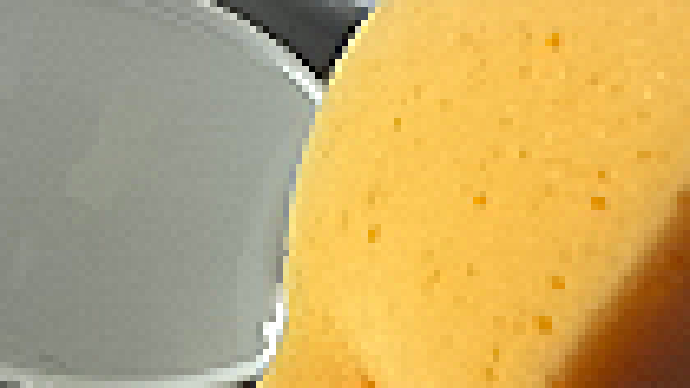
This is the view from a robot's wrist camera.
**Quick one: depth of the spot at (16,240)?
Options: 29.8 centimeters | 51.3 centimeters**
51.3 centimeters

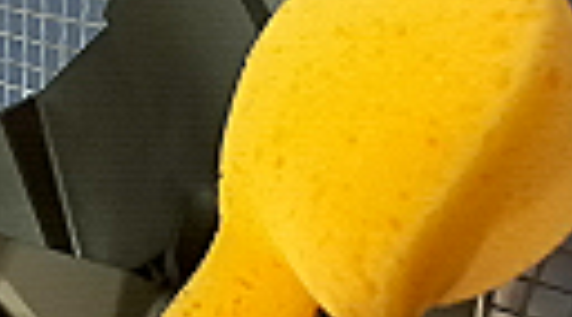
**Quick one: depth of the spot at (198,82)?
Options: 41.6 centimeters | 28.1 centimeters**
28.1 centimeters

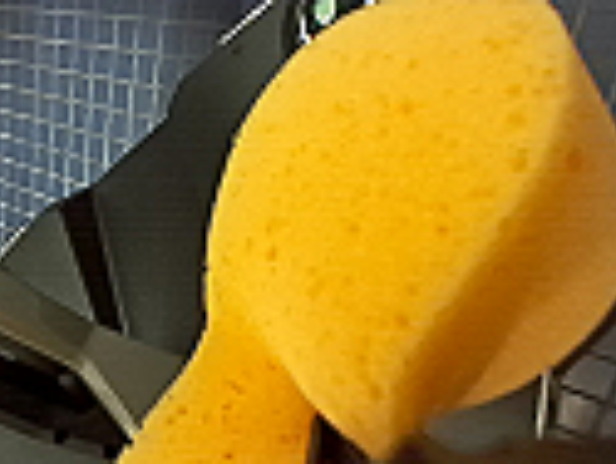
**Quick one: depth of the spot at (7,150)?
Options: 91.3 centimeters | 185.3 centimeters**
91.3 centimeters

